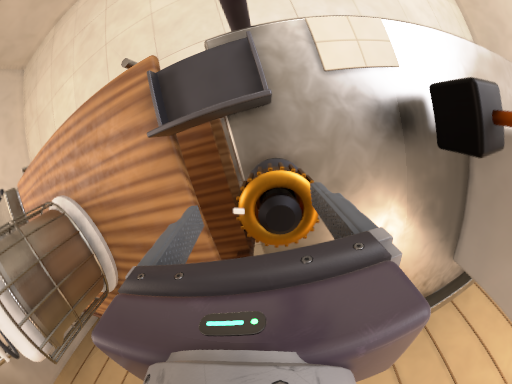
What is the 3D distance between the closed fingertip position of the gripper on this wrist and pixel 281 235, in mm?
94

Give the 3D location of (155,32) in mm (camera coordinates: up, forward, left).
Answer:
(1177, 936, 742)

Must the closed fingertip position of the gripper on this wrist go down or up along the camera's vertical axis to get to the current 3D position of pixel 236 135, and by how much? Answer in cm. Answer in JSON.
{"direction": "up", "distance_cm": 11.4}

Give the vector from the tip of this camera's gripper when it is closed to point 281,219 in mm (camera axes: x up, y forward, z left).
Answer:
(-20, 43, -32)

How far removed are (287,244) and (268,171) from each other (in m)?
0.109

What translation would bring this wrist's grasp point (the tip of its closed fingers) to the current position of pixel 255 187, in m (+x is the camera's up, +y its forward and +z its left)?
(0.019, 0.053, -0.001)

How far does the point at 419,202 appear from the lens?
0.348 metres

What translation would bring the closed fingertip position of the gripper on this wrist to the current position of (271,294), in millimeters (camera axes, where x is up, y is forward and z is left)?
(-17, -133, -6)

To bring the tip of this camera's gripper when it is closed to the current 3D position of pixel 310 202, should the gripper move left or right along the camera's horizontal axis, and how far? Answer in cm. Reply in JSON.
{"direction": "right", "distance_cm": 7.1}

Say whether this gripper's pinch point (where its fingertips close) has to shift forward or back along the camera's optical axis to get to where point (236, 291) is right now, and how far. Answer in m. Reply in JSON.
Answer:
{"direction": "back", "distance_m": 0.128}

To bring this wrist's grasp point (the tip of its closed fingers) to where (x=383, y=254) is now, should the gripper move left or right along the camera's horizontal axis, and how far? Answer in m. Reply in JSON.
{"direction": "right", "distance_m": 0.046}

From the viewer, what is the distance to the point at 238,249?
0.857m

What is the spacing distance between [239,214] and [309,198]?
0.094m

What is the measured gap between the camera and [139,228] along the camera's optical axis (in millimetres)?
415

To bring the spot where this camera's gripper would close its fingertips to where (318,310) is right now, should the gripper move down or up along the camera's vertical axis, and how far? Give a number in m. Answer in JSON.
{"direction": "down", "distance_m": 0.018}

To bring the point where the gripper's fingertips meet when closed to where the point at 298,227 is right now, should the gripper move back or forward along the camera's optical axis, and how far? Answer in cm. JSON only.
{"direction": "forward", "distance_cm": 6.9}

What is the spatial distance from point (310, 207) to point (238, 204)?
0.096 metres

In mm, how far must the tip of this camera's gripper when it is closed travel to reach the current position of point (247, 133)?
188

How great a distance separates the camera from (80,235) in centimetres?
36.9

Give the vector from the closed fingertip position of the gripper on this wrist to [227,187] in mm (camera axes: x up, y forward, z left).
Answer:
(31, 584, 114)
